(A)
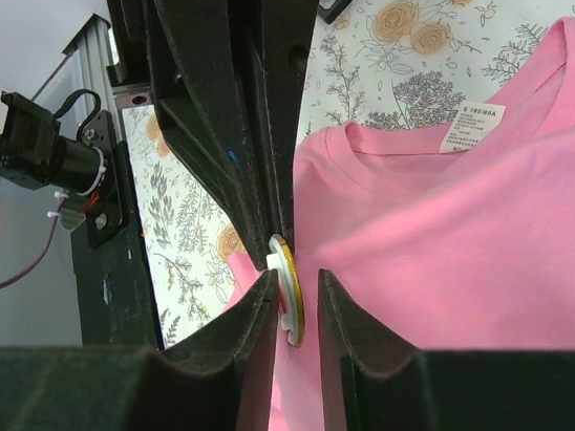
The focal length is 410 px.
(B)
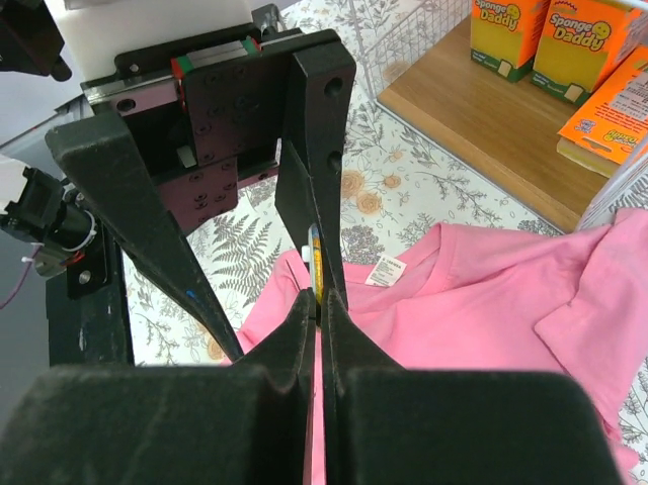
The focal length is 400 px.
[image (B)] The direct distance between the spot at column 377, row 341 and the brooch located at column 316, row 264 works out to 28.5 cm.
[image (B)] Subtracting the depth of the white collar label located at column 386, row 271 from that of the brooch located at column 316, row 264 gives -29.4 cm.
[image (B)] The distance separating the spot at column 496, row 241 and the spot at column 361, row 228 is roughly 15.0 cm.
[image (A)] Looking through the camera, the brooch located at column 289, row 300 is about 14.9 cm away.
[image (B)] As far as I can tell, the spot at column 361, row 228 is 47.3 cm from the camera.
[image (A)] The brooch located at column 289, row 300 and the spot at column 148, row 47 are 10.3 cm apart.
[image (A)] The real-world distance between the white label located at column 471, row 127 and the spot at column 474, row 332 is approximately 13.6 cm.
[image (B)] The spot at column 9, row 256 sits 64.1 cm from the camera.
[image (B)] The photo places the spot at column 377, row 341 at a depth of 40.7 cm.
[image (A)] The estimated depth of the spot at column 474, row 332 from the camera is 23.5 cm.
